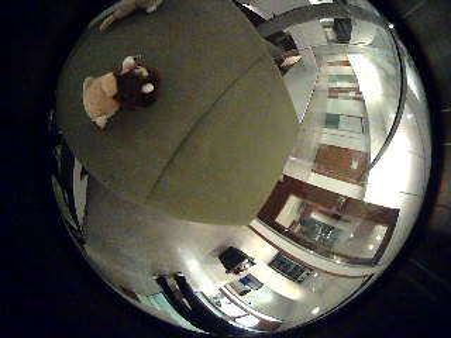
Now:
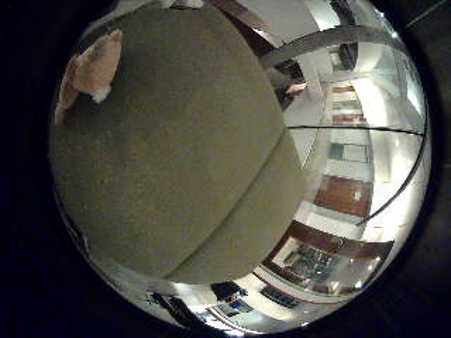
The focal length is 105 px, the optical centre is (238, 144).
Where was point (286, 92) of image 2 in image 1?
[281, 65]
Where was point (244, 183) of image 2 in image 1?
[234, 70]
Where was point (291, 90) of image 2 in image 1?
[285, 62]
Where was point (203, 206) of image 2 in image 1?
[201, 72]
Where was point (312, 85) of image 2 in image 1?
[306, 56]
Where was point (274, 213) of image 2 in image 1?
[268, 123]
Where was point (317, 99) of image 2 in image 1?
[312, 70]
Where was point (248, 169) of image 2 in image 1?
[236, 61]
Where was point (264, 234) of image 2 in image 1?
[261, 148]
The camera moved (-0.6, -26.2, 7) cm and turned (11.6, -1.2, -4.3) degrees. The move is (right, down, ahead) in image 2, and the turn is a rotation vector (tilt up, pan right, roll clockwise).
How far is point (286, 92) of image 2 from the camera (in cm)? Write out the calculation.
Match in image 1: (281, 65)
Lens distortion: too large to triangulate
Depth by eye ≈ 522.9 cm
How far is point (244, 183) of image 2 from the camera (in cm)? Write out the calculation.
Match in image 1: (234, 70)
Lens distortion: too large to triangulate
Depth by eye ≈ 24.8 cm
